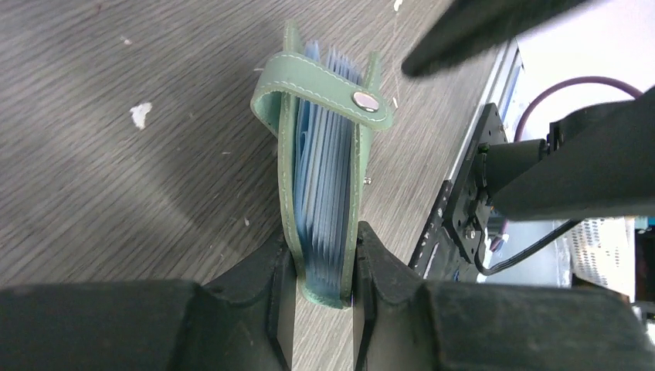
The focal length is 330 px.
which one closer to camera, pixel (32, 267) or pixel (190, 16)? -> pixel (32, 267)
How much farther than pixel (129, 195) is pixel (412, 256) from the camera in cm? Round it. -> roughly 15 centimetres
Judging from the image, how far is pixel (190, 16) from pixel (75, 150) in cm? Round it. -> roughly 7 centimetres
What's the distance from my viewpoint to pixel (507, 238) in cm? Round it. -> roughly 43 centimetres
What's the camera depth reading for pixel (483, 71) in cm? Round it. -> roughly 42 centimetres
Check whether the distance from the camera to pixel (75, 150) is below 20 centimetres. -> yes
